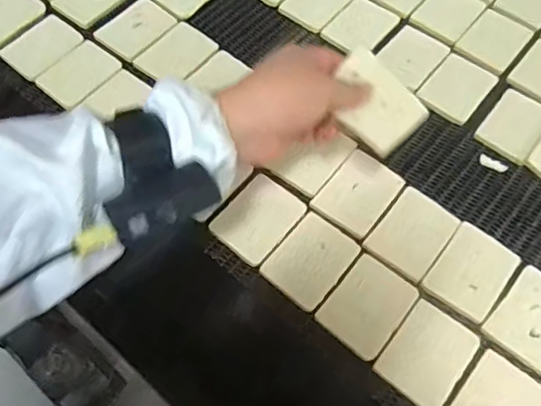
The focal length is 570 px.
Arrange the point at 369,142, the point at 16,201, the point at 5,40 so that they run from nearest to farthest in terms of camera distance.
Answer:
the point at 16,201
the point at 369,142
the point at 5,40

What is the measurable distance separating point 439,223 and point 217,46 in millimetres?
294

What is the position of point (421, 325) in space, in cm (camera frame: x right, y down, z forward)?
(12.5, 10.2, 48.4)

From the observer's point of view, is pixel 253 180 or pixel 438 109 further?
pixel 438 109

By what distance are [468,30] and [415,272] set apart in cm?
30.9

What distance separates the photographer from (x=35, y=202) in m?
0.34

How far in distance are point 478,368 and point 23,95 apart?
0.50 meters

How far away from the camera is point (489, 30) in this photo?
0.66 metres

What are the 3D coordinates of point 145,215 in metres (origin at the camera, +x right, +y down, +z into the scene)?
(-0.078, 0.008, 0.344)

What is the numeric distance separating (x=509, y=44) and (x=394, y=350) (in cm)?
37.9

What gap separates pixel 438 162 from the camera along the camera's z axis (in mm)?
571

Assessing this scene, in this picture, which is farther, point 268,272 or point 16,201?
point 268,272

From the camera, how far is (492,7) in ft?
2.21

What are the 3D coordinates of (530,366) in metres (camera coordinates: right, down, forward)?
(0.209, 0.132, 0.478)

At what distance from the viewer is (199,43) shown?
60.9 cm

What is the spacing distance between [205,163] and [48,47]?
0.32m

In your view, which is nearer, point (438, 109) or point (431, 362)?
point (431, 362)

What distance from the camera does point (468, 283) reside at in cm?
50.5

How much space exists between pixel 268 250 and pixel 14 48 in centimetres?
35.7

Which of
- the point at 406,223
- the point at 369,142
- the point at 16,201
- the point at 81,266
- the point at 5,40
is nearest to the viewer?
the point at 16,201

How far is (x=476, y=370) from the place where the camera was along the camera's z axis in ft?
1.55

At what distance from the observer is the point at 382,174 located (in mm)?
550

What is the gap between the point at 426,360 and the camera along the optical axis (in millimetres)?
471
